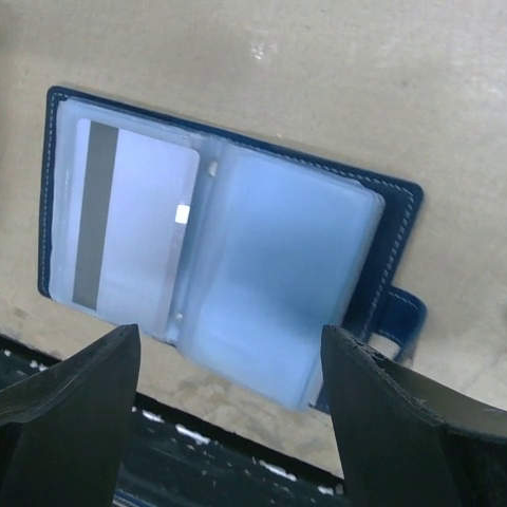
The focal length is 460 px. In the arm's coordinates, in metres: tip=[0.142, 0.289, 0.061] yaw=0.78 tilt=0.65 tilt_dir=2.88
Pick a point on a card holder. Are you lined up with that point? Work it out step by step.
Card holder: pixel (224, 240)
Where the gripper would land if lowered straight down: (262, 303)
Gap right in the image ≈ -0.016 m
Gap up in the image ≈ 0.023 m
Image right, in the arm's axes = (cos(yaw), sin(yaw)) = (cos(0.78), sin(0.78)) = (0.711, 0.703)
Image up, in the arm's axes = (-sin(yaw), cos(yaw)) = (-0.703, 0.711)
Move = gap right × image right + gap up × image up = -0.016 × (0.711, 0.703) + 0.023 × (-0.703, 0.711) = (-0.028, 0.005) m
Goal = tip + move = (0.142, 0.289) + (-0.028, 0.005) = (0.114, 0.294) m
Length of the move = √((-0.028)² + 0.005²) = 0.028 m
Lined up (within 0.02 m)? 0.028 ≥ 0.02, so no
